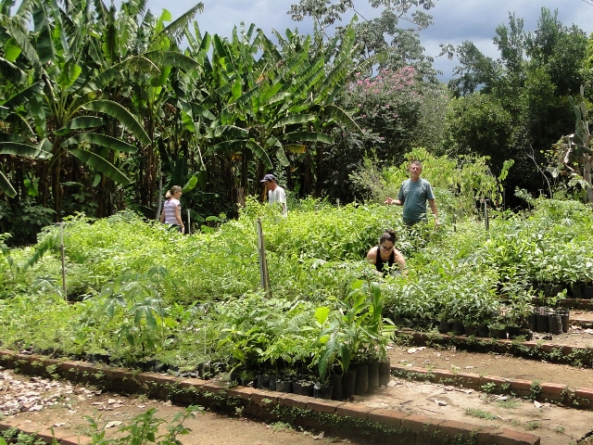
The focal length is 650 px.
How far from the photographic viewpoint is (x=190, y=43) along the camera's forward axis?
1847cm

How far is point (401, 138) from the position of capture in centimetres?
2191

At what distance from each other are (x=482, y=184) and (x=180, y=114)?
8.06 meters

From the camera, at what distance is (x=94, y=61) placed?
1474cm

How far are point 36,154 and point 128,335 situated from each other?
877 cm

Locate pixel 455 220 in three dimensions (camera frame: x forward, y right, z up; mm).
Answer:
(12883, 3139, 46)

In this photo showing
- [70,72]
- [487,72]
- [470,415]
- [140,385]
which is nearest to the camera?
[470,415]

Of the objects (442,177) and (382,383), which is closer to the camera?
(382,383)

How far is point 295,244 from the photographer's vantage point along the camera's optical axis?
910 cm

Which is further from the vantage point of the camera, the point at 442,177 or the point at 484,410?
the point at 442,177

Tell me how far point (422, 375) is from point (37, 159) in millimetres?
11705

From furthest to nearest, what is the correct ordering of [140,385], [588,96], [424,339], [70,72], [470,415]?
[588,96]
[70,72]
[424,339]
[140,385]
[470,415]

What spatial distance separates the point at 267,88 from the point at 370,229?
8.89 m

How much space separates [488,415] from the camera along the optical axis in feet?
15.0

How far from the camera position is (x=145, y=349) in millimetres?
5859

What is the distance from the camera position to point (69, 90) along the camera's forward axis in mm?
14070

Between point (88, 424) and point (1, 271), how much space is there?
4.16m

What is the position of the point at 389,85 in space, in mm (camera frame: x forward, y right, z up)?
(21922, 3130, 4594)

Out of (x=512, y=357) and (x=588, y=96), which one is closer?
(x=512, y=357)

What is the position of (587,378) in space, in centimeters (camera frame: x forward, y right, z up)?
(546, 244, -131)

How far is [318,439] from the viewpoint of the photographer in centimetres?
455

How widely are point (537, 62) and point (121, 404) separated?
26012 millimetres

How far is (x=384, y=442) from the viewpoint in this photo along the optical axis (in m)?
4.40
